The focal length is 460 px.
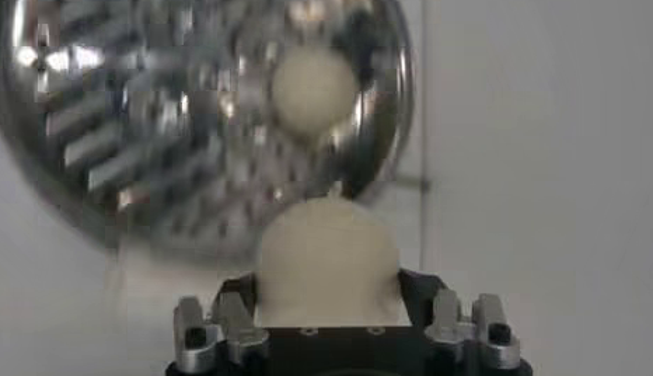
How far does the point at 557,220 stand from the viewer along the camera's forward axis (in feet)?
1.495

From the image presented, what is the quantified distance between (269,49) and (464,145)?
0.992 ft

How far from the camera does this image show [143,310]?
0.900ft

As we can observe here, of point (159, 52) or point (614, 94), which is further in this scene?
point (614, 94)

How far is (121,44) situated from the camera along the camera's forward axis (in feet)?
1.102

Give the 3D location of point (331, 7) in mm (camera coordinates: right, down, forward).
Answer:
(4, -154, 392)

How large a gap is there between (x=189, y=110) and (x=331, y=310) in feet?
0.705

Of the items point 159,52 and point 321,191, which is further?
point 321,191

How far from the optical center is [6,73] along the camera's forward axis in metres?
0.294

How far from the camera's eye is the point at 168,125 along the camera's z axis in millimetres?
344

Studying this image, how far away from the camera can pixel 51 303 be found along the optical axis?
41.5 centimetres

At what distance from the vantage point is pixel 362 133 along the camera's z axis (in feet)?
1.215

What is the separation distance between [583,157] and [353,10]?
25.8 centimetres

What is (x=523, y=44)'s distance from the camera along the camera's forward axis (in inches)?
20.71

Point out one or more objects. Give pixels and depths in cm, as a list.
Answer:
- steamer (140, 80): 33.9 cm

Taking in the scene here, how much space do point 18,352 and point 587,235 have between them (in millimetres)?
522

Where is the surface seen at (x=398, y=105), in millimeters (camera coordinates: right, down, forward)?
(53, -61, 344)

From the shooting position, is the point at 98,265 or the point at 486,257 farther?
the point at 486,257
